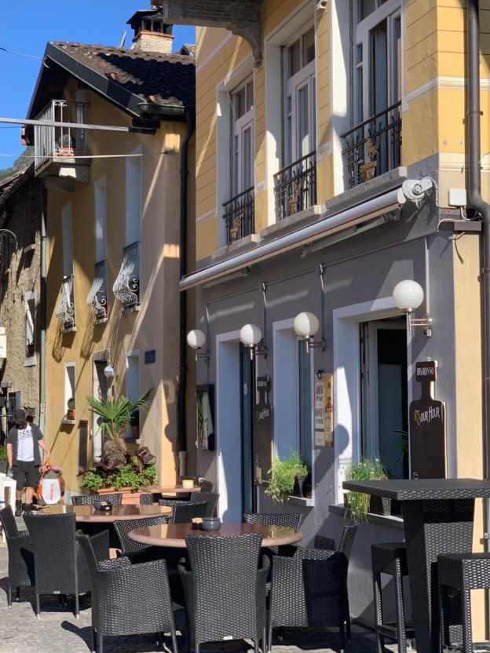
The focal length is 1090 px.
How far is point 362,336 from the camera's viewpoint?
388 inches

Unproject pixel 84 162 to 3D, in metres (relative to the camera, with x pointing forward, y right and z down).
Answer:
(19.62, -2.89, -2.95)

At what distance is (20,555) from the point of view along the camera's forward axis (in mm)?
9871

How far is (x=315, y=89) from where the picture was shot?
10770mm

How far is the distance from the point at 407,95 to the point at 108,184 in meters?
10.7

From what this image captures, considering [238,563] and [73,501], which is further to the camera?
[73,501]

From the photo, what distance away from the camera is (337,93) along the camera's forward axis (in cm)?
997

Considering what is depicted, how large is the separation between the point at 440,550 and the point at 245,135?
774cm

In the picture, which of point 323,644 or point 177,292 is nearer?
point 323,644

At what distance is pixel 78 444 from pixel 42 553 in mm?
10859

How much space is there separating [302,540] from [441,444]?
2.91 m

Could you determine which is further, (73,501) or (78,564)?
(73,501)

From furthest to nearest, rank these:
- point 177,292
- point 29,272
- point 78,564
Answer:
1. point 29,272
2. point 177,292
3. point 78,564

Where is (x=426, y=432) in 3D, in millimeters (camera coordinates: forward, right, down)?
(8066, 1336, 785)

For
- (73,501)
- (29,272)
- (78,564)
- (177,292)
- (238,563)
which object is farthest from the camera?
(29,272)

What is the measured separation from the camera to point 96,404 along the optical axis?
15888 millimetres

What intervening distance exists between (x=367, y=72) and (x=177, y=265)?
6.39 metres

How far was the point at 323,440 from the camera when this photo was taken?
10.0 m

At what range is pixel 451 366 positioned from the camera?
25.7 feet

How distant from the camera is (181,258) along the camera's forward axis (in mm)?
15412

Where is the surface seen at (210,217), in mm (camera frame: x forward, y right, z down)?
(13583, -435, -1355)

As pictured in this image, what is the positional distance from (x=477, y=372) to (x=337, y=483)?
2.32 metres

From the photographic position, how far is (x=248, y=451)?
13.1 m
